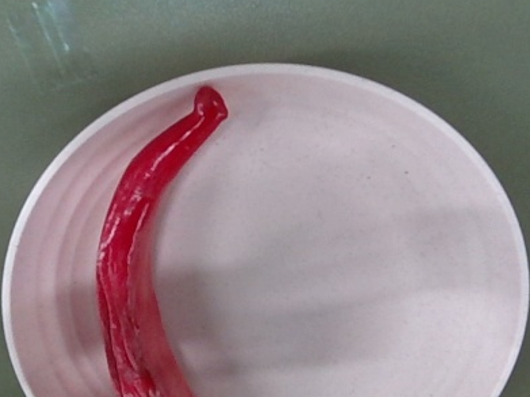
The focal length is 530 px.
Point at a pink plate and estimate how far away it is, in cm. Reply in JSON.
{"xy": [342, 262], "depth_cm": 21.1}
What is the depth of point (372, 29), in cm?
18.6
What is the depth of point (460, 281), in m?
0.207
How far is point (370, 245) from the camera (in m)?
0.209
